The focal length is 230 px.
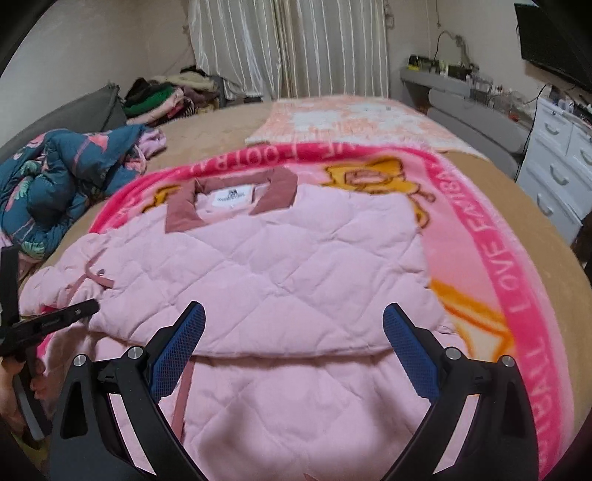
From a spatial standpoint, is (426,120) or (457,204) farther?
(426,120)

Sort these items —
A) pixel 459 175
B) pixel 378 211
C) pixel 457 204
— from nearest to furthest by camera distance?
pixel 378 211, pixel 457 204, pixel 459 175

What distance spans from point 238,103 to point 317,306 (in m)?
2.409

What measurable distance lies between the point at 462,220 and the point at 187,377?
436 millimetres

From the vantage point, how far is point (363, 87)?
80.17 inches

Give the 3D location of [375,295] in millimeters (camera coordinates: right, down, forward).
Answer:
(70, 46, 185)

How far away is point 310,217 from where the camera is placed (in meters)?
0.262

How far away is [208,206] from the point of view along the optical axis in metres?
0.383

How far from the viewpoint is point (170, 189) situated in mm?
485

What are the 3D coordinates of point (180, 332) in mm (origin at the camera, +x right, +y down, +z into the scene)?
(-50, 39, 85)

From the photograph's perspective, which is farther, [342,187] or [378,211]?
[342,187]

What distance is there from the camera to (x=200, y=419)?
0.138m

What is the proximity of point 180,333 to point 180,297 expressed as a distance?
13.6 centimetres

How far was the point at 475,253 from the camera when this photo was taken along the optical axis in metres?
0.255

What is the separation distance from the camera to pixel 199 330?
10.5cm

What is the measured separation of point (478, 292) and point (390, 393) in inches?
7.11

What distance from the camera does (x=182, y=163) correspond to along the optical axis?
2.143ft
